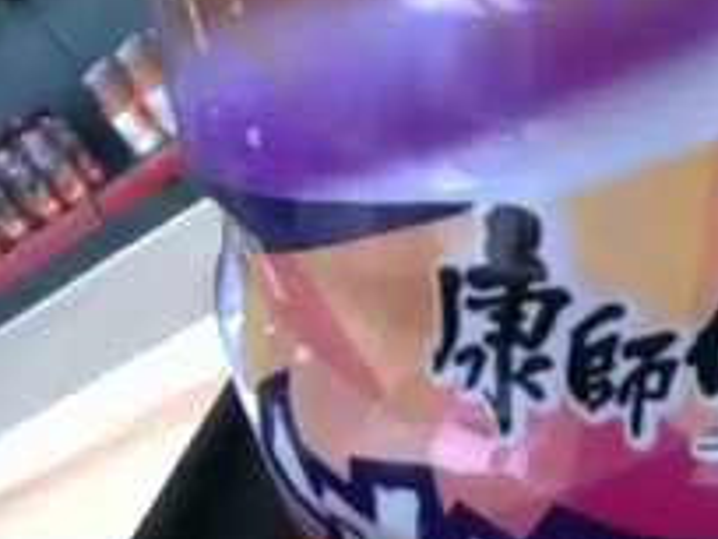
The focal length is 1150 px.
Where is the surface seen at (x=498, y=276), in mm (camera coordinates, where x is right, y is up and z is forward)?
(8, 0, 64)

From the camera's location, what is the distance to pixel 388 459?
7.3 centimetres

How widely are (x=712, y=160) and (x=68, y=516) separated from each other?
0.58m

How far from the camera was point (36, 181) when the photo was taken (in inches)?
75.31

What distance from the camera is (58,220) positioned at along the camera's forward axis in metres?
1.92

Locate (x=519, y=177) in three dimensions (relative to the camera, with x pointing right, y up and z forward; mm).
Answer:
(9, 5, 61)

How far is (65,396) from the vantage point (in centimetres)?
41.1

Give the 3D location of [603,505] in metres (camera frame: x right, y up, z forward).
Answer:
(0.015, -0.015, 0.069)

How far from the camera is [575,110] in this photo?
2.30 inches

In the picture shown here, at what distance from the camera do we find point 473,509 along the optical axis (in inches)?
2.83

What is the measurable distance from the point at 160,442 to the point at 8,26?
150.3 centimetres

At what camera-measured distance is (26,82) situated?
6.447ft

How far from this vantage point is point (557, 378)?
0.217ft

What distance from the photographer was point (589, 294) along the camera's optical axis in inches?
2.49
